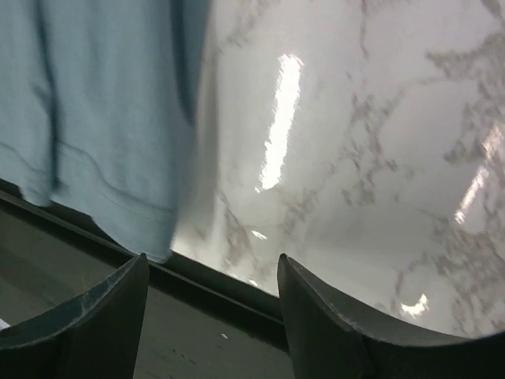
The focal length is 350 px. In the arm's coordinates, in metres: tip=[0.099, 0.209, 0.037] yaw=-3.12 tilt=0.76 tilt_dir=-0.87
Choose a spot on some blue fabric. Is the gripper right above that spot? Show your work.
Blue fabric: pixel (65, 98)
Where the gripper would land: (241, 244)
Offset right in the picture ~ -0.115 m
Offset up in the picture ~ 0.070 m
Picture right, in the arm's axes = (cos(yaw), sin(yaw)) = (cos(-3.12), sin(-3.12)) = (-1.000, -0.022)
Picture up, in the arm's axes = (-sin(yaw), cos(yaw)) = (0.022, -1.000)
Move = offset right * picture right + offset up * picture up = -0.115 * (-1.000, -0.022) + 0.070 * (0.022, -1.000) = (0.117, -0.067) m
New position = tip + move = (0.099, 0.209) + (0.117, -0.067) = (0.216, 0.142) m
Length of the move = sqrt(0.117**2 + (-0.067)**2) = 0.135 m
Lined up (within 0.02 m)? 0.135 >= 0.02, so no
